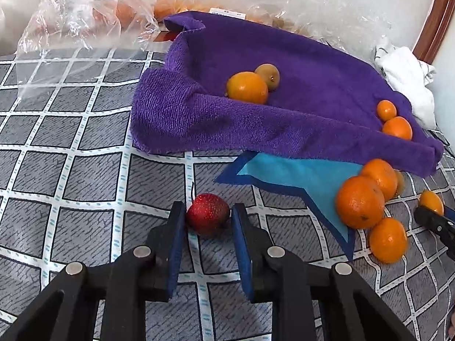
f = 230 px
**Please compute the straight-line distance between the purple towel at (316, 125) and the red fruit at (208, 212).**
around 10.0 centimeters

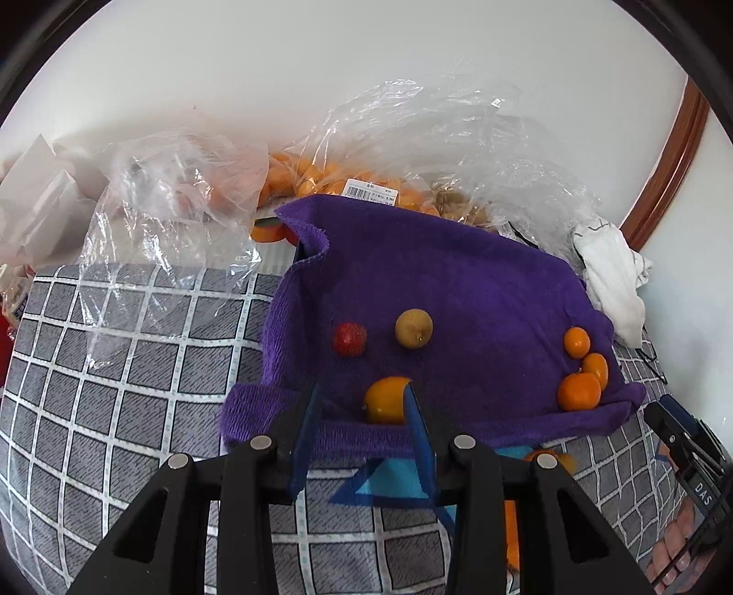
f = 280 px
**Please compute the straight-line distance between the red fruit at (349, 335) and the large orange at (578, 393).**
around 19.0 centimeters

